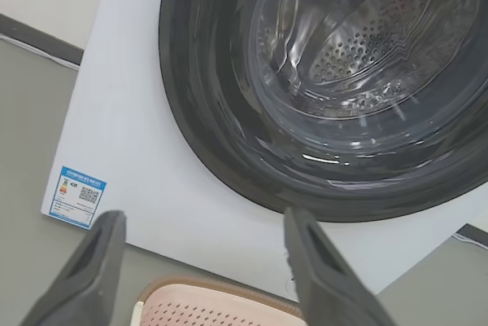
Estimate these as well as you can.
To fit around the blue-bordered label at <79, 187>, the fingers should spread 7 cm.
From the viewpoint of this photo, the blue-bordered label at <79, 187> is 62 cm away.
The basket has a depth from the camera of 57 cm.
